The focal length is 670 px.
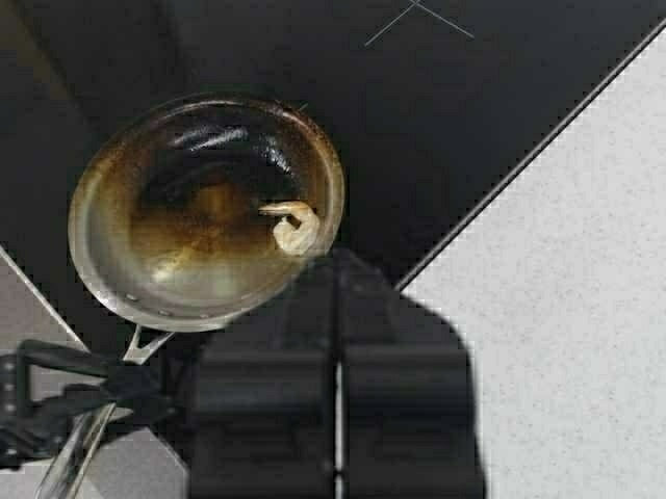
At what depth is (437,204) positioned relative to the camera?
516mm

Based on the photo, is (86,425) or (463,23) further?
(463,23)

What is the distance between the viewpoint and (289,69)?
1.936 ft

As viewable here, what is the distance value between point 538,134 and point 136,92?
350mm

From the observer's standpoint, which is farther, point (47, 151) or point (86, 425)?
point (47, 151)

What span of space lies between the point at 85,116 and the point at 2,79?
0.330 ft

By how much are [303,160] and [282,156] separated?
2.3 cm

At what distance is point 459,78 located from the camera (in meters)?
0.573

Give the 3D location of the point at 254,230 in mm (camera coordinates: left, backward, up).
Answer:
(83, -515, 4)

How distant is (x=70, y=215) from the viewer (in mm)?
485

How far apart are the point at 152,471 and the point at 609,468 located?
29.6cm

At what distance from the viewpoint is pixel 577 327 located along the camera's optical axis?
466mm

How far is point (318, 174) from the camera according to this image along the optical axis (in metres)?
0.510

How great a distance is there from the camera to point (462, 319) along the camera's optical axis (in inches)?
18.69

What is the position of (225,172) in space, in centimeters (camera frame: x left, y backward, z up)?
(11.0, -53.9, 5.1)

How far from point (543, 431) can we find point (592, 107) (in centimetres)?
27.2

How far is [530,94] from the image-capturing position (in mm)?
560

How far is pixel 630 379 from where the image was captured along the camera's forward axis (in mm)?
447

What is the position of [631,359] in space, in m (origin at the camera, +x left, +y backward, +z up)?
(-0.183, -0.454, -0.085)

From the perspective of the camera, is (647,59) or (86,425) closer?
(86,425)

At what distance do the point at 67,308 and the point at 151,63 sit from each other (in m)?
0.240
